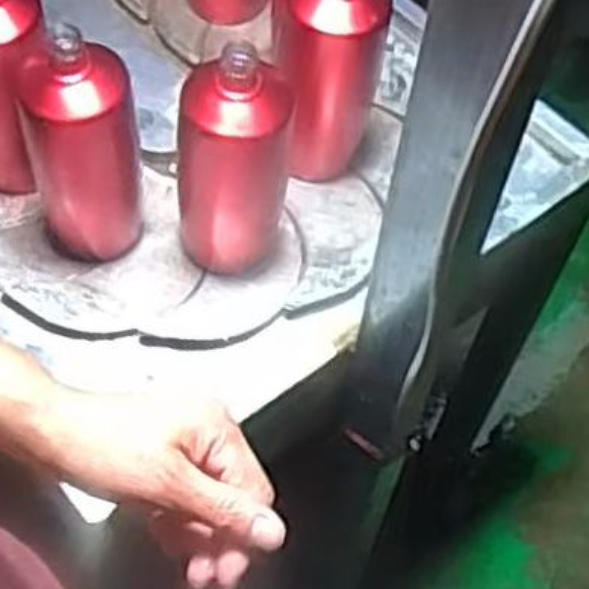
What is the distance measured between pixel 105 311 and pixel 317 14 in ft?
0.900

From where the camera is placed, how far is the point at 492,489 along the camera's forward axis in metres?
1.537

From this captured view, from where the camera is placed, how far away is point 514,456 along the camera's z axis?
155.6cm

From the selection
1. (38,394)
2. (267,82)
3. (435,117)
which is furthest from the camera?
(267,82)

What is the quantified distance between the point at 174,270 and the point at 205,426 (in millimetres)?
388

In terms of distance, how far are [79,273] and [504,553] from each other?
898mm

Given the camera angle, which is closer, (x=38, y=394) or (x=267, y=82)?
(x=38, y=394)

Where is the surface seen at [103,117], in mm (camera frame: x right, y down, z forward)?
(-133, -123, 730)

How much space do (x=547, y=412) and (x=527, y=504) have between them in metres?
0.146

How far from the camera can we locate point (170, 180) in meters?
0.905

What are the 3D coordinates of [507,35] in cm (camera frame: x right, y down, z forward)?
(10.0, -12.2, 51.0)

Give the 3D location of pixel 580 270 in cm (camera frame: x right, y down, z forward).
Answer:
(46.4, -3.8, 175.3)

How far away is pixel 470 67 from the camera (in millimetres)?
540

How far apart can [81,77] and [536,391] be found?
1056 millimetres

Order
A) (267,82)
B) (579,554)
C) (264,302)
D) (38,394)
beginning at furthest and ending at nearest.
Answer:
(579,554)
(264,302)
(267,82)
(38,394)

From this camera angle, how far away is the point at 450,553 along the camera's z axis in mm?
1503

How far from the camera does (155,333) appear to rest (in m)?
0.817

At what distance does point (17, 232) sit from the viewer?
0.851 m

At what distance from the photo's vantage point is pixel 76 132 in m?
0.735

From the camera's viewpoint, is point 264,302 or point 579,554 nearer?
point 264,302

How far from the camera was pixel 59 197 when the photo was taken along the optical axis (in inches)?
31.39

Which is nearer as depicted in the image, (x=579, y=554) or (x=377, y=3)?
(x=377, y=3)

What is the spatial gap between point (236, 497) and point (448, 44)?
249 mm
